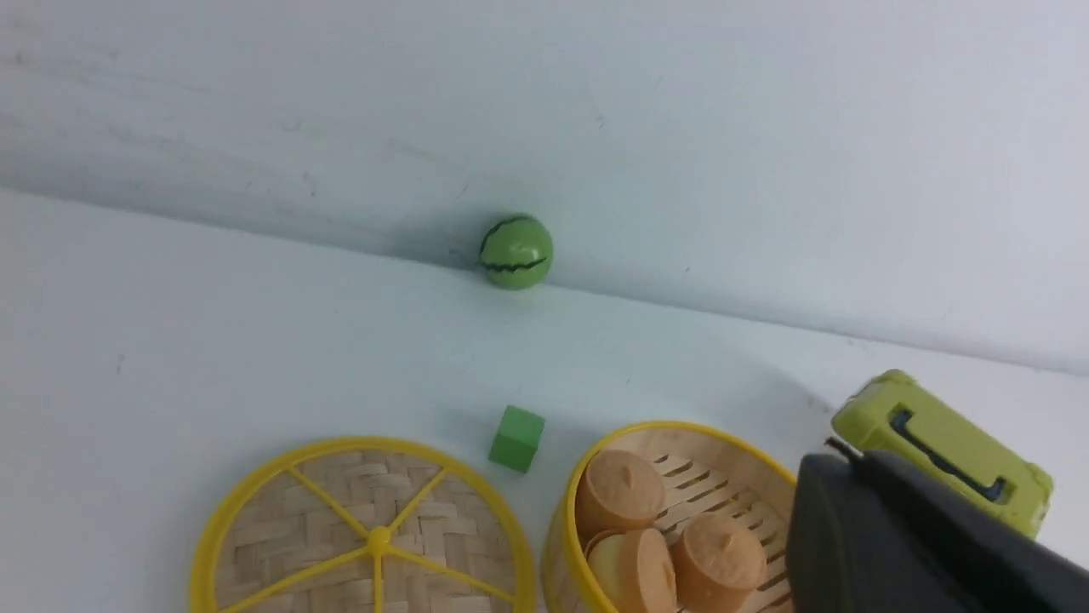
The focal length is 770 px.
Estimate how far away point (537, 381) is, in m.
0.720
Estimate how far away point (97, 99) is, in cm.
66.2
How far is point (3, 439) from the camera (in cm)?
52.5
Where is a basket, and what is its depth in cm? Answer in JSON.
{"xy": [364, 529], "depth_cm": 50.6}
